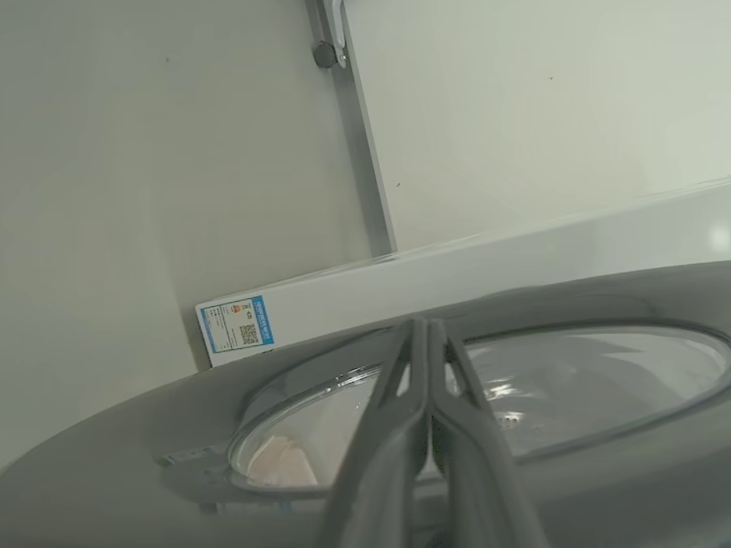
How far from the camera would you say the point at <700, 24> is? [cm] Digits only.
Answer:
59.8
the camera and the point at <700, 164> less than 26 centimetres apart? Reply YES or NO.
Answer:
NO
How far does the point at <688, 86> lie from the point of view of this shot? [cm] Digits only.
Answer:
62.0
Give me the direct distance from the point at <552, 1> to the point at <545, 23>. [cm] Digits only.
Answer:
3.1
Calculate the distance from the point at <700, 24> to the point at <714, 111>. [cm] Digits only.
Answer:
12.3
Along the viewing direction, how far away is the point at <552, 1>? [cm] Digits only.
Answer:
67.1
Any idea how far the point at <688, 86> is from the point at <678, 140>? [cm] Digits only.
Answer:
7.6
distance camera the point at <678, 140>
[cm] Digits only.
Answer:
63.9
